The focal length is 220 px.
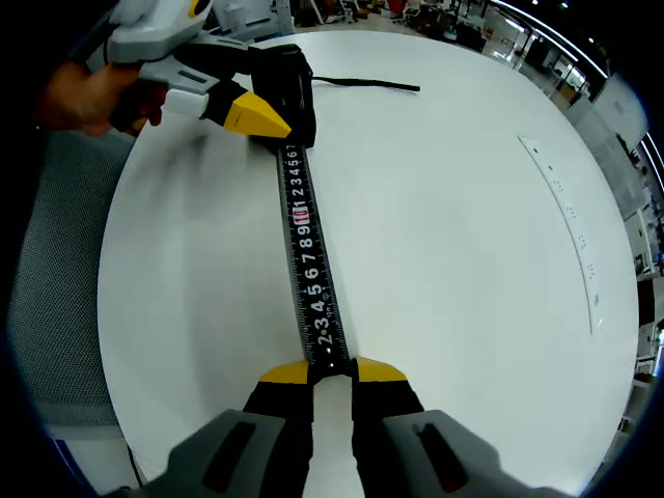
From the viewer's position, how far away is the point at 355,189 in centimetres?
15.9

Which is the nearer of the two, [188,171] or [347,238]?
[347,238]

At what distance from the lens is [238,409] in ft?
0.363

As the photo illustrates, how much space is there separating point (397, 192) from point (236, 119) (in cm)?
13.0

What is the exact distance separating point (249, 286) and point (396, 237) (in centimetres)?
10.6

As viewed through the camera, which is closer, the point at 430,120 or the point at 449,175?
the point at 449,175

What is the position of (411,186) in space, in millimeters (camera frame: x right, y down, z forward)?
(60, -56, 161)

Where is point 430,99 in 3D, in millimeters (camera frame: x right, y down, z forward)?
(120, -200, 206)

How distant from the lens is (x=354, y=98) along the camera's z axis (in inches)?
7.84

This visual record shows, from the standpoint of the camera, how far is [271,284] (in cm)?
13.8

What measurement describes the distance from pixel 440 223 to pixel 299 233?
104 millimetres

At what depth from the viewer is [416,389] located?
0.116 meters

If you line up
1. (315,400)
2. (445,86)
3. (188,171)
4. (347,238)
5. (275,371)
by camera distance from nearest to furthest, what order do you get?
(275,371), (315,400), (347,238), (188,171), (445,86)

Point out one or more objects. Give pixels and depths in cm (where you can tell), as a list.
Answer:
- black round tape measure (282,78): 11.2 cm
- white power strip (570,217)

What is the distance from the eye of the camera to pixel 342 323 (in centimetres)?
13.0

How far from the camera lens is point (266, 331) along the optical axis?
12.8cm

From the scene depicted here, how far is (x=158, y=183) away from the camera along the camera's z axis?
0.168 meters

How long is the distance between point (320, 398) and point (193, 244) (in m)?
0.145
